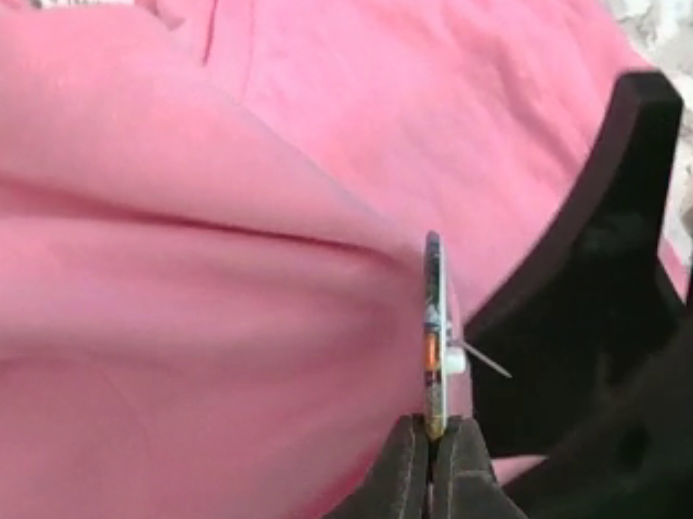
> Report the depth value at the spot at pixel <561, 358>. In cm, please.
The range from the camera to the spot at pixel <561, 358> is 21.1 cm.
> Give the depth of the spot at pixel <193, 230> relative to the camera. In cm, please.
The z-distance from the camera to the spot at pixel <193, 230> is 21.1 cm.
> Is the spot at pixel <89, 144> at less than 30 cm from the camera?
Yes
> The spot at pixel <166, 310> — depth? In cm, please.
Along the camera's viewing axis, the spot at pixel <166, 310> is 21.3 cm out.
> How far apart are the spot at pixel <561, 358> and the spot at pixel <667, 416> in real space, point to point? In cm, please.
The estimated distance from the spot at pixel <667, 416> to the spot at pixel <561, 358> is 7.2 cm.
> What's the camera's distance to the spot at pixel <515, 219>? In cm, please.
Looking through the camera, the spot at pixel <515, 219> is about 37.3 cm away.
